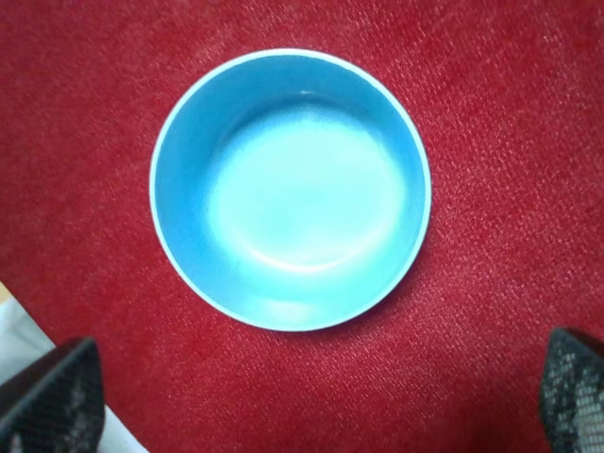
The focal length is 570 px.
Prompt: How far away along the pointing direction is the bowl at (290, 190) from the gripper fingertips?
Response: That'd be 16.6 centimeters.

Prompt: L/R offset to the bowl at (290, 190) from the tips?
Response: 0.9 centimeters left or so.

